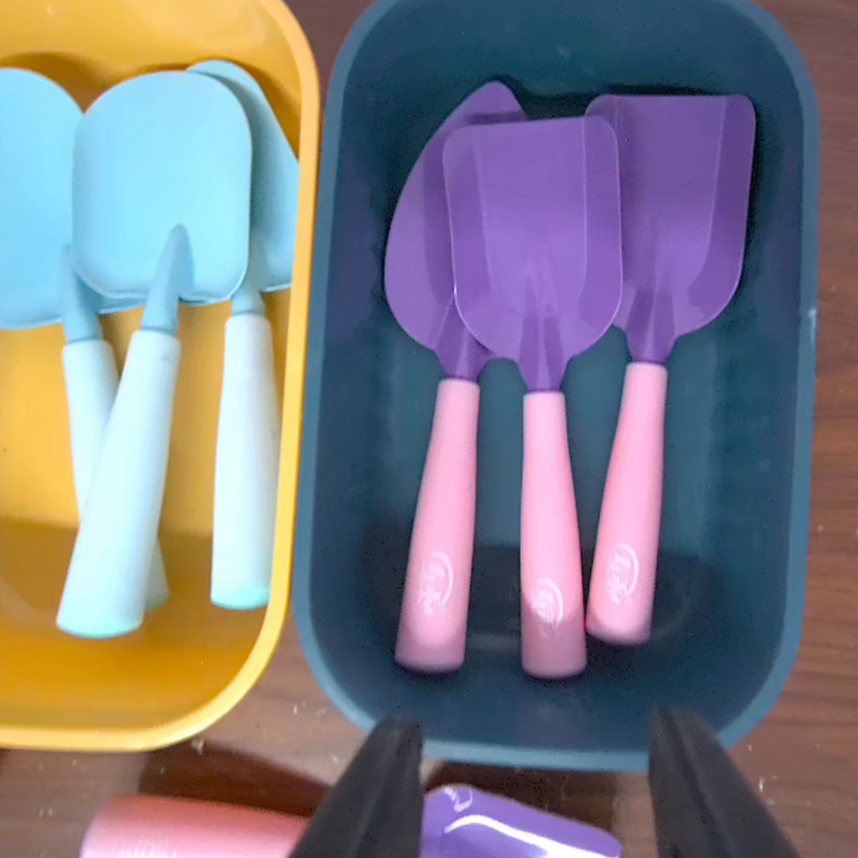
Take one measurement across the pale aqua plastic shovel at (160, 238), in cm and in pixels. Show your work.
Actual size ≈ 16.9 cm
Endpoints: (149, 541), (167, 71)
Apparent size = √((167 - 149)² + (541 - 71)²) = 470 px
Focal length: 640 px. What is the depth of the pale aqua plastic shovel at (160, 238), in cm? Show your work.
Distance = focal length · actual size / apparent size = 640 · 16.9 / 470 = 23.0 cm
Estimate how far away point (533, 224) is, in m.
0.257
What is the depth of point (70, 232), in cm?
26.0
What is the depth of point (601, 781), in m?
0.267
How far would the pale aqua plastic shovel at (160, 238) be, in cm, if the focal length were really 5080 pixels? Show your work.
Distance = focal length · actual size / apparent size = 5080 · 16.9 / 470 = 182.7 cm
